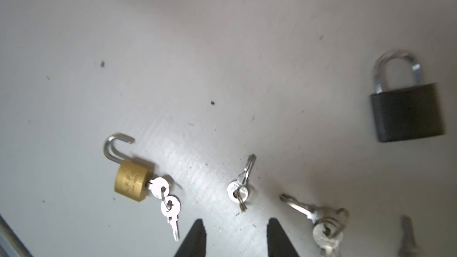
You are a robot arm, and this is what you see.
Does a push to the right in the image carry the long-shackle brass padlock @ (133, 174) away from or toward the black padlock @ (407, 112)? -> toward
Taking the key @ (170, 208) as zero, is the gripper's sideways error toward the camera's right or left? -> right
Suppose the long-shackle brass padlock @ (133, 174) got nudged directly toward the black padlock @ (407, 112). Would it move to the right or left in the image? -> right
